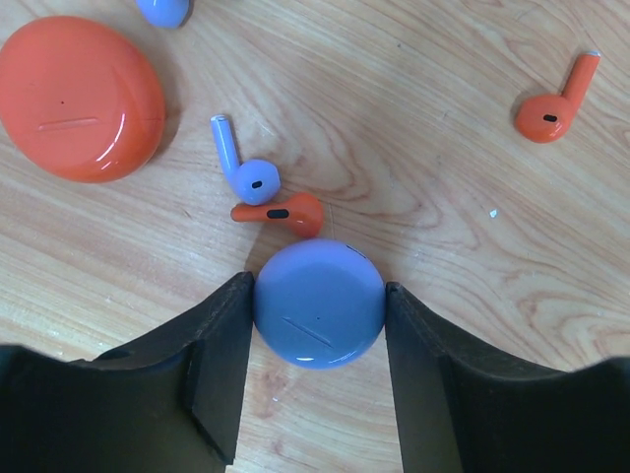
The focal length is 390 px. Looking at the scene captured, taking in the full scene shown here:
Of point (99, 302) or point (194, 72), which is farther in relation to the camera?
point (99, 302)

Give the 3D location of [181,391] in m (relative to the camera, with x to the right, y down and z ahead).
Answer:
(-0.027, 0.029, 0.073)

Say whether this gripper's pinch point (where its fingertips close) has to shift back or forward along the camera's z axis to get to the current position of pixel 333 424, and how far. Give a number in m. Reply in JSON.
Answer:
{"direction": "forward", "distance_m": 0.023}

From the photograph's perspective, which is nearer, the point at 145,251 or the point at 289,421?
the point at 145,251

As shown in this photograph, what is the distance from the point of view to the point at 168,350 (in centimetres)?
7.8

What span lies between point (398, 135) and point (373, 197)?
24 millimetres

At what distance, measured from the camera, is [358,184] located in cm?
14.1

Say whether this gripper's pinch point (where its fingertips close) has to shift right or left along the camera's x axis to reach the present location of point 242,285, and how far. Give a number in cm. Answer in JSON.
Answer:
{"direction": "left", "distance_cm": 2.6}

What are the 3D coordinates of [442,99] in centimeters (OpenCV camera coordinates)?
(4.2, -4.9, 13.2)

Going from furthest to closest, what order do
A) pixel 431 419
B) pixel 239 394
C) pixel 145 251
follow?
pixel 145 251 > pixel 239 394 > pixel 431 419

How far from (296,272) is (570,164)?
0.11 meters

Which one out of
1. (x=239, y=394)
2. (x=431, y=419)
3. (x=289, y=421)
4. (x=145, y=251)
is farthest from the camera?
(x=289, y=421)

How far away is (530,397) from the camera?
0.149 feet

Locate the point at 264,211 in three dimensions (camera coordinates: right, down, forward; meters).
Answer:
(-0.020, -0.010, 0.133)

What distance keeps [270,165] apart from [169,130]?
38mm

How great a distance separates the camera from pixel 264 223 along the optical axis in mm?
145

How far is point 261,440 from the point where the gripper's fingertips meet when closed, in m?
0.08

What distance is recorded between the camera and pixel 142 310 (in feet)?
0.51

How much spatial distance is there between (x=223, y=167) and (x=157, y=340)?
0.07 meters

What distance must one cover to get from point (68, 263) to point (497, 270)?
0.554ft

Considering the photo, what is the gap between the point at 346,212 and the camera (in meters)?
0.14

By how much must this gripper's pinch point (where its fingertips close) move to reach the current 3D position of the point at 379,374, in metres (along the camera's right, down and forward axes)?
(0.026, 0.039, 0.015)

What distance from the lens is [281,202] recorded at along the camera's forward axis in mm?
142

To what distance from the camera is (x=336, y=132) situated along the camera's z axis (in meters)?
0.14

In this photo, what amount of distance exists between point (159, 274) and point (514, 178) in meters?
0.14

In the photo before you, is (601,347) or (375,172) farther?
(601,347)

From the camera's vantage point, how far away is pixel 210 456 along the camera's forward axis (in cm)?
9.2
